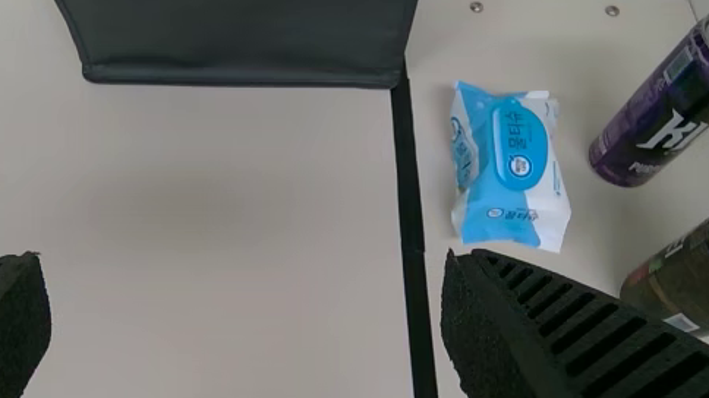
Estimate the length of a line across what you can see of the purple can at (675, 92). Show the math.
Real span ≈ 5.6 cm
Endpoints: (655, 68), (705, 128)
Span in pixels = √((705 - 655)² + (128 - 68)²) = 78 px
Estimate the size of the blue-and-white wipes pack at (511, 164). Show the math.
Real span ≈ 12.3 cm
Endpoints: (511, 94), (511, 240)
Span in pixels = 240 - 94 = 146 px
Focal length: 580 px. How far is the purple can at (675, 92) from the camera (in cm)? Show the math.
Distance from the camera = focal length × real span / span in pixels = 580 × 5.6 / 78 = 41.6 cm
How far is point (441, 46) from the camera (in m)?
0.569
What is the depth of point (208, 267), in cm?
46.6
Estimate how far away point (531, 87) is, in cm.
54.9
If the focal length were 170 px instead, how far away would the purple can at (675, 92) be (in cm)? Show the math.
Distance from the camera = focal length × real span / span in pixels = 170 × 5.6 / 78 = 12.2 cm
